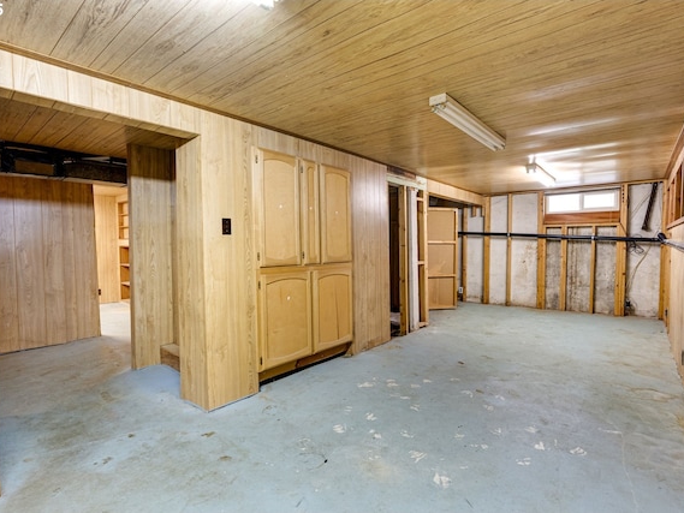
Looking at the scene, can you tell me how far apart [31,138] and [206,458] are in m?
3.61

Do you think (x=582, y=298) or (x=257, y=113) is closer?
(x=257, y=113)

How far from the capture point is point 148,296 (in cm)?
363

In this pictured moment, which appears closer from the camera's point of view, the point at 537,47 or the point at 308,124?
the point at 537,47

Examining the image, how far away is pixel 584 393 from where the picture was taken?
3.02 m

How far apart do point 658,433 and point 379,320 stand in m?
2.64

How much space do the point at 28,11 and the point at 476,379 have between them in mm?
3784

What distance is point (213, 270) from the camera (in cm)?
269

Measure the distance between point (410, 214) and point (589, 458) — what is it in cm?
337

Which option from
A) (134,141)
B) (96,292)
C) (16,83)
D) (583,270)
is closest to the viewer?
(16,83)

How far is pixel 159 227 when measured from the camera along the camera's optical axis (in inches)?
146

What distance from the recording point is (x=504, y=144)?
3.53 m

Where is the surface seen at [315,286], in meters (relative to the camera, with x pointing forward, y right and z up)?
(3.51, -0.26, -0.29)

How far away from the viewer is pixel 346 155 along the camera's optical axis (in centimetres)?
395

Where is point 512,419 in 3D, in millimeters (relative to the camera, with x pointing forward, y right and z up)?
(2564, 1177, -1130)

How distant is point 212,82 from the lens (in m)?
2.23

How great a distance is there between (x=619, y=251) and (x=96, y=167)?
7.79 metres

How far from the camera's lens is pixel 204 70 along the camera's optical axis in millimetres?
2074

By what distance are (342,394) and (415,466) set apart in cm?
105

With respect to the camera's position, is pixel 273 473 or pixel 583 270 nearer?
pixel 273 473

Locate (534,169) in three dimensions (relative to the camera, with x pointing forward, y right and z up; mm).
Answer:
(4633, 2394, 1080)

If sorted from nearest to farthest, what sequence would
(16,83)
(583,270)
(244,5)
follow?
(244,5) → (16,83) → (583,270)

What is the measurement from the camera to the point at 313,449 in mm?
2178
